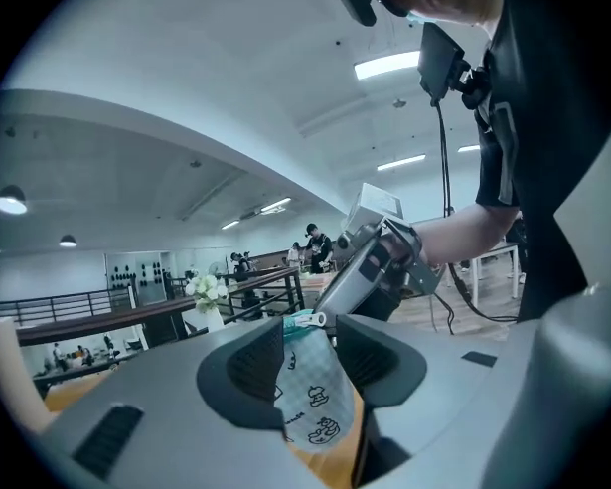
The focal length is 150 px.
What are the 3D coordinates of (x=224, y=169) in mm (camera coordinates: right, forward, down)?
(-1957, 3139, -1800)

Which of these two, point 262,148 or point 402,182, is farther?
point 402,182

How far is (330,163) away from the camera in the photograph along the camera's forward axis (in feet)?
12.35

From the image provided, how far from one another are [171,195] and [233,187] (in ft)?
6.13

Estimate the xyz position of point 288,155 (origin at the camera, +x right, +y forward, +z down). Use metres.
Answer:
(-0.249, 2.006, -1.304)

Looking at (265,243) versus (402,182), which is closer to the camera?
(402,182)

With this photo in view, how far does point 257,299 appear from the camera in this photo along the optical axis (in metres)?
2.28

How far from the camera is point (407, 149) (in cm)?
326.0

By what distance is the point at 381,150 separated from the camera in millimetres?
3325

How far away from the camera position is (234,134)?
3.789ft

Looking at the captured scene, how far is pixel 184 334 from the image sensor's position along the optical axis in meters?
0.65

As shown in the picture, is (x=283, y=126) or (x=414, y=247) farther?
(x=283, y=126)

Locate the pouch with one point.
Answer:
(313,395)

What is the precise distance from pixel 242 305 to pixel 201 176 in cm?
319.7

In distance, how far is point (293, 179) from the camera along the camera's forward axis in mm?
1999

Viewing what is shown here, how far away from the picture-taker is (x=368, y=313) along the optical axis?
0.16 meters

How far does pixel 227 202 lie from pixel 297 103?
146.56 inches

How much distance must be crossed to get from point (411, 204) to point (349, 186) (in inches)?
81.50
